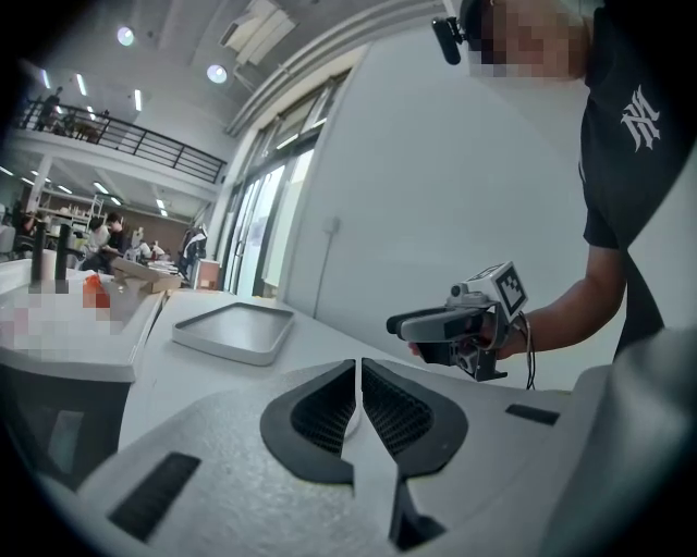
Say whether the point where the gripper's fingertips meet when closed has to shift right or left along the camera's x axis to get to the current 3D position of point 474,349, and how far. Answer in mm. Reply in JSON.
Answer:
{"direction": "right", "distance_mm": 161}

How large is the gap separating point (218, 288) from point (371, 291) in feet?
10.626

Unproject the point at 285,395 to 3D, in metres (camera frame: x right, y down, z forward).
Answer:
(-0.030, 0.054, 0.063)

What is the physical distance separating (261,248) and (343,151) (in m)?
1.445

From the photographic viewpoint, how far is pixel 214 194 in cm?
345.5

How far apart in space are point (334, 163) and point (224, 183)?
12.949 ft

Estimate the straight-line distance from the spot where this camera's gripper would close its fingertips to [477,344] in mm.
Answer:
180

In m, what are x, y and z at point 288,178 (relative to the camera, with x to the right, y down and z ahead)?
(-0.830, -1.304, 1.878)

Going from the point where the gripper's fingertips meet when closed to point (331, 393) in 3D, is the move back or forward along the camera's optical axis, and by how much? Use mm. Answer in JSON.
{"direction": "back", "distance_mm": 32}

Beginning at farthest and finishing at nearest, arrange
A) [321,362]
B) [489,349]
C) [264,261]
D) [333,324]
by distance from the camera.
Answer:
[264,261] > [333,324] > [321,362] > [489,349]

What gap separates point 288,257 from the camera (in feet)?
3.441

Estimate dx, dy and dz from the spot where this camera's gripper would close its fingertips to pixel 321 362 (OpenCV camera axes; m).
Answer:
(-0.083, 0.159, 0.272)

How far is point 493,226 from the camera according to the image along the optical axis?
478 millimetres

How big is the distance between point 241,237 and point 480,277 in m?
3.002

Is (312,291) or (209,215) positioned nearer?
(312,291)

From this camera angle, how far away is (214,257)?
10.443ft

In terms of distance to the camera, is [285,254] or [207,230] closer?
[285,254]

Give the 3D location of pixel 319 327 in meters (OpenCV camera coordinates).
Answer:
(-0.131, 0.203, 0.649)

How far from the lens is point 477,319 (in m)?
0.162

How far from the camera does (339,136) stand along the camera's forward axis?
992 millimetres

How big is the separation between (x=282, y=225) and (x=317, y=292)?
1.260 metres

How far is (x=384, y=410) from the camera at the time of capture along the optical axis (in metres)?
0.079

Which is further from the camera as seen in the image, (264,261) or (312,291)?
(264,261)

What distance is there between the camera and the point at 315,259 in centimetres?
93.4

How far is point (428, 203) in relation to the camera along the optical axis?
622mm

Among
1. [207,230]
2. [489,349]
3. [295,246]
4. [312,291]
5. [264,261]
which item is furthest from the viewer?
[207,230]

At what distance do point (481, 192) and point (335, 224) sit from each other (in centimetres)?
70.8
